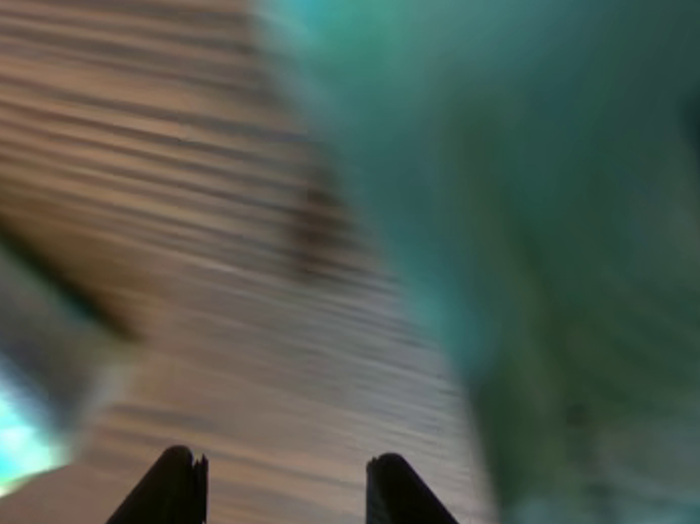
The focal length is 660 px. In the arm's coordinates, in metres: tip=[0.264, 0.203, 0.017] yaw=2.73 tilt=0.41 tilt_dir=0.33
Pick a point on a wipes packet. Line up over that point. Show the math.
Wipes packet: at (616, 73)
Going straight down, the gripper lands at: (345, 359)
Gap right in the image ≈ 0.028 m
Gap up in the image ≈ 0.057 m
Image right, in the arm's axes = (cos(yaw), sin(yaw)) = (cos(2.73), sin(2.73)) = (-0.916, 0.400)
Image up, in the arm's axes = (-sin(yaw), cos(yaw)) = (-0.400, -0.916)
Move = gap right · image right + gap up · image up = 0.028 · (-0.916, 0.400) + 0.057 · (-0.400, -0.916) = (-0.048, -0.041) m
Goal = tip + move = (0.264, 0.203) + (-0.048, -0.041) = (0.216, 0.162) m
Distance to move = √((-0.048)² + (-0.041)²) = 0.063 m
Lined up before moving (within 0.02 m)? 0.063 ≥ 0.02, so no
